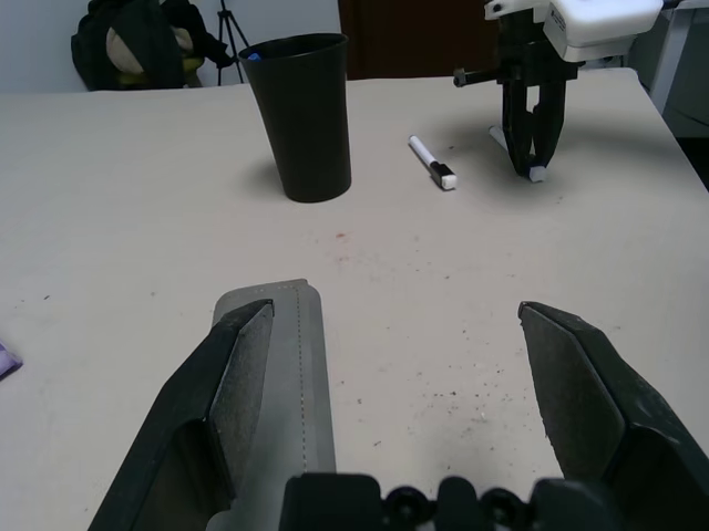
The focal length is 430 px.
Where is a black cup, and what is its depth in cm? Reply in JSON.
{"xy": [296, 72], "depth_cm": 28.8}
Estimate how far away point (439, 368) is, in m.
0.211
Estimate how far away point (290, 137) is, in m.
0.323
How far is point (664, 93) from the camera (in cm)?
126.8
